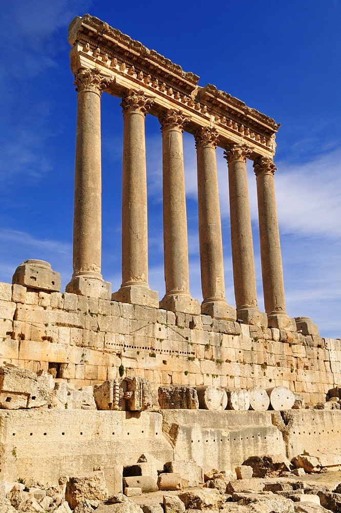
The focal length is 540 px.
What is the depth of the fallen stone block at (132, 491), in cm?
973.8
